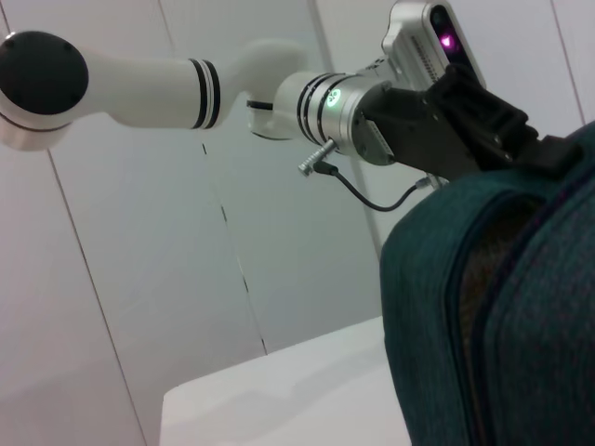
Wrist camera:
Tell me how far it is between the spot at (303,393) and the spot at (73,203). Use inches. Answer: Around 37.1 inches.
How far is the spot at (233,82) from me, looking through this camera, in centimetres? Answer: Around 46.8 centimetres.
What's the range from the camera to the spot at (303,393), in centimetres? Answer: Around 57.8 centimetres.
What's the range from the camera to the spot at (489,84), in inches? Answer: Around 30.6 inches.
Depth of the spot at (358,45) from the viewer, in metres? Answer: Around 1.149 metres.
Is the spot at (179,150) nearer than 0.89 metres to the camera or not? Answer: No.
